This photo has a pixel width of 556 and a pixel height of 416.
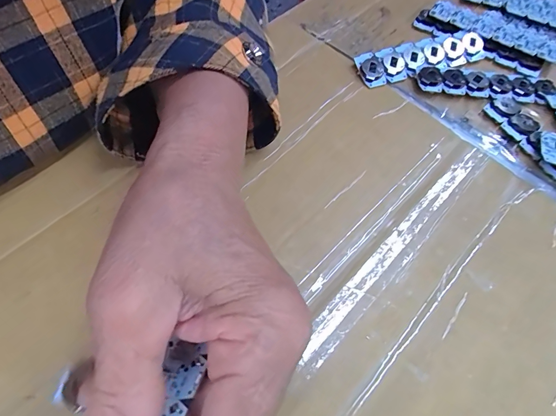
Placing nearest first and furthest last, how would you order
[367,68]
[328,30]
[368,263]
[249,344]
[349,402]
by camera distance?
1. [249,344]
2. [349,402]
3. [368,263]
4. [367,68]
5. [328,30]

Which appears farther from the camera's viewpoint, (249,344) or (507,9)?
(507,9)

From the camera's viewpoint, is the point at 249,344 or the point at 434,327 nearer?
the point at 249,344

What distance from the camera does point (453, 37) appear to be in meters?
0.301

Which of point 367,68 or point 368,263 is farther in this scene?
point 367,68

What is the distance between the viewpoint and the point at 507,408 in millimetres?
183

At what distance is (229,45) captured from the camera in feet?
0.648

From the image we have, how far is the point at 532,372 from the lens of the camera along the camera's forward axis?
0.630 feet

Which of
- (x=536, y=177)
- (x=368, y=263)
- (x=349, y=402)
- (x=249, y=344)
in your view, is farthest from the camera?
(x=536, y=177)

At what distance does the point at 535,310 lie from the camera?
0.205 metres

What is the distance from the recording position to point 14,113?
7.77 inches

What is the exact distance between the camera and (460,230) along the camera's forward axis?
226mm

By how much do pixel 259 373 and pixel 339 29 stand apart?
0.293 metres

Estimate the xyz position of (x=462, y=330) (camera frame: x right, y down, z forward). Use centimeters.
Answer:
(9.9, 6.6, 19.8)

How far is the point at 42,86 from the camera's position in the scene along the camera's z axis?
0.653 ft

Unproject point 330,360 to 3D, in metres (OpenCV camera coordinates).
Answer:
(0.027, 0.076, 0.186)

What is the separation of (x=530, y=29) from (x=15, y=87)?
1.246ft

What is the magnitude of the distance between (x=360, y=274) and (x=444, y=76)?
0.565ft

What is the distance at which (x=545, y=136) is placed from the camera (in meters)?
0.252

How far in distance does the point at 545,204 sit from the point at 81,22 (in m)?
0.296

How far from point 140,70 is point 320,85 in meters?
0.182

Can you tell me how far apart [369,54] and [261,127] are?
0.127 meters

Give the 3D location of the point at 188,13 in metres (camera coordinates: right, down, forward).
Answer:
(-0.050, -0.107, 0.204)
